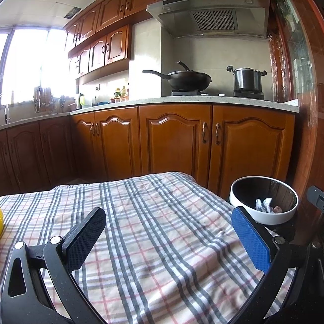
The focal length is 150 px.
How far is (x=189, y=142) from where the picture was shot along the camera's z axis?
0.837 meters

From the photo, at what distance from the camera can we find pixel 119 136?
1065mm

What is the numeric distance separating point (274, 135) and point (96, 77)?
6.625ft

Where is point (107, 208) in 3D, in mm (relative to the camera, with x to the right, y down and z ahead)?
(-132, 112, 342)

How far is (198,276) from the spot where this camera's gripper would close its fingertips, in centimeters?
13.7

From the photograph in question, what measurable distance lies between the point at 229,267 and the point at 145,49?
4.846 feet

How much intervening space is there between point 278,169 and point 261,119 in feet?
0.911

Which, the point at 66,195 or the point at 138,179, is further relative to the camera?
the point at 138,179

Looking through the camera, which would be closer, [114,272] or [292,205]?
[114,272]

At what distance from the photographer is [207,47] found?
3.475ft

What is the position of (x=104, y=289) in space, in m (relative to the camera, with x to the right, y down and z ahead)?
(-0.081, 0.174, 0.147)

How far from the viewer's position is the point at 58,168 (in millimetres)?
1278

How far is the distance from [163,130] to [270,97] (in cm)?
95.1

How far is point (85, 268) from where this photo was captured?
17.7 centimetres

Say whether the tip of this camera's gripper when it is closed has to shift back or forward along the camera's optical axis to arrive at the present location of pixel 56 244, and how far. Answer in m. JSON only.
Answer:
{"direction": "back", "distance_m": 0.070}

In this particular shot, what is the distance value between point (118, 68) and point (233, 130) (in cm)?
140.0

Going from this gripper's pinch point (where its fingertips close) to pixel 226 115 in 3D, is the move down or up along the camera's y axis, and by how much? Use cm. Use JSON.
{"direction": "up", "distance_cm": 27.3}

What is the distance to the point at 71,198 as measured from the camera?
37.5cm

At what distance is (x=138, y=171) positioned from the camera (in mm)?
1072

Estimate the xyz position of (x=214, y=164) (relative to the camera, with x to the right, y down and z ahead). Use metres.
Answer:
(0.282, 0.014, 0.807)

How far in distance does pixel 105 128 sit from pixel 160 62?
683 mm

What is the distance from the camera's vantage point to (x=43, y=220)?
0.266m

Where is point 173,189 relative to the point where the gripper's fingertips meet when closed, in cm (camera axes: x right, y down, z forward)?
(2.7, 4.0, 28.8)

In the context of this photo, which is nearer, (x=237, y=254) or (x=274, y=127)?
(x=237, y=254)

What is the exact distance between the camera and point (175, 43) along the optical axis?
1164mm

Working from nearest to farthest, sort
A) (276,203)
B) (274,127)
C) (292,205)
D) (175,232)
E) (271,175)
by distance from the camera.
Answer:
(175,232) → (292,205) → (276,203) → (274,127) → (271,175)

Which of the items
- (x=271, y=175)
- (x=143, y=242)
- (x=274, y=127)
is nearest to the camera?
(x=143, y=242)
